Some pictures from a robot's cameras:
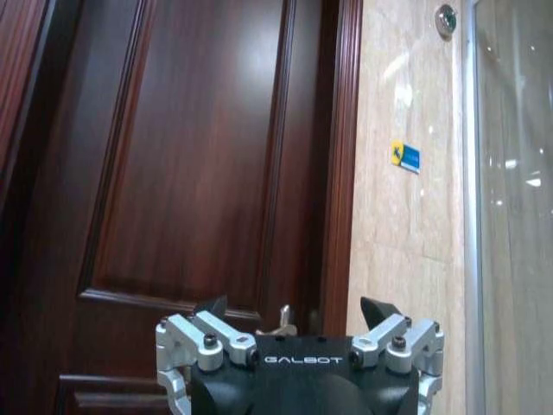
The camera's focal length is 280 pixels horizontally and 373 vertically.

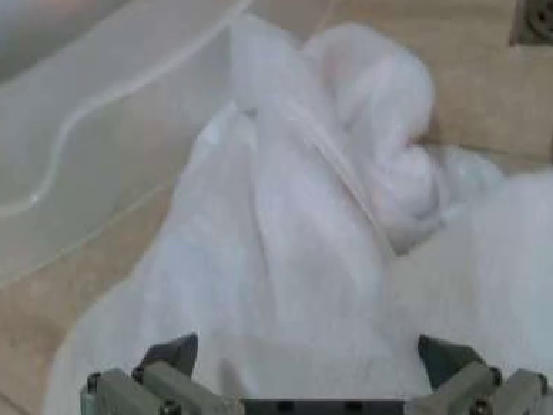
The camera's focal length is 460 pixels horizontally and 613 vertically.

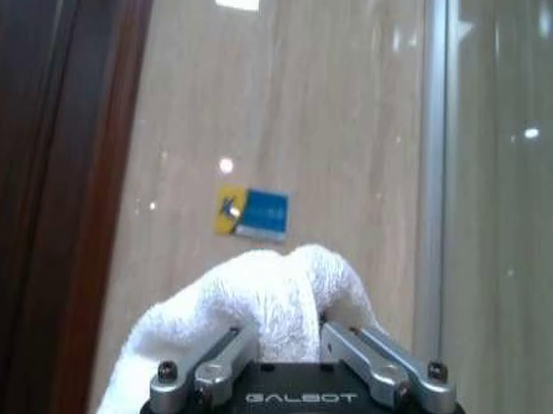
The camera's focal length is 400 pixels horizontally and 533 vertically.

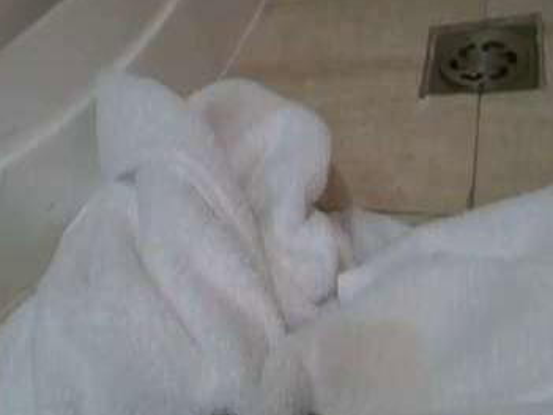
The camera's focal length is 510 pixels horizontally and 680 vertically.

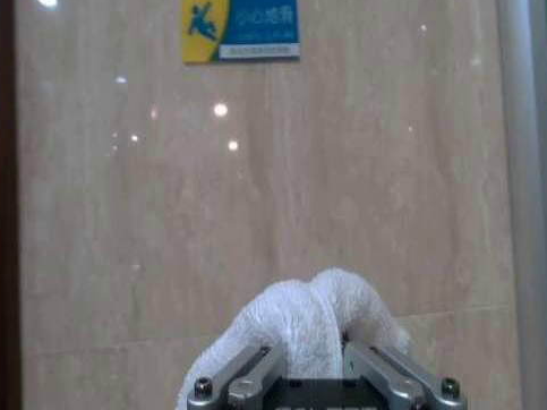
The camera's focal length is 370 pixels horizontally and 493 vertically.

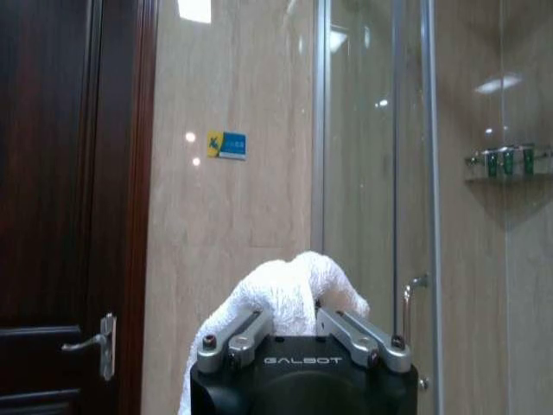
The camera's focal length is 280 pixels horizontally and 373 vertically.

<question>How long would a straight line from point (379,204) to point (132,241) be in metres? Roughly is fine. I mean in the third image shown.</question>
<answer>0.40 m</answer>
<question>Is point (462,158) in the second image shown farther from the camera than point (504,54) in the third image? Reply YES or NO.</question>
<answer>NO</answer>
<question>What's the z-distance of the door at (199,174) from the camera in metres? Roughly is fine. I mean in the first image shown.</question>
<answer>0.77 m</answer>
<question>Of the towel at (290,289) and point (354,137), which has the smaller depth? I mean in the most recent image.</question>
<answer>the towel at (290,289)</answer>
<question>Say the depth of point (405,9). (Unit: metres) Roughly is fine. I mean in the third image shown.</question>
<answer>0.71 m</answer>
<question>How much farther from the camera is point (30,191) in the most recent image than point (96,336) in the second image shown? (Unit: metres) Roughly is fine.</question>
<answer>0.53 m</answer>
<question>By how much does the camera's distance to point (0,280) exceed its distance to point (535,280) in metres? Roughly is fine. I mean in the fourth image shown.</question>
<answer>0.17 m</answer>
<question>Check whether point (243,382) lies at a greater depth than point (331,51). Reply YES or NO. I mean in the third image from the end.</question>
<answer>NO</answer>
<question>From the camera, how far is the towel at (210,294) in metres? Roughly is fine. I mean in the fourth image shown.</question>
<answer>0.23 m</answer>
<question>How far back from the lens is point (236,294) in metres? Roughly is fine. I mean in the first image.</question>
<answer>0.77 m</answer>
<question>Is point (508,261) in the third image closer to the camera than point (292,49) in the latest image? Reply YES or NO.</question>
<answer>YES</answer>
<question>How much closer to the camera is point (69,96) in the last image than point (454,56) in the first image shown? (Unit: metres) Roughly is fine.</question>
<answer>0.23 m</answer>
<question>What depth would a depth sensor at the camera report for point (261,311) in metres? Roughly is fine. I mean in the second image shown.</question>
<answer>0.25 m</answer>
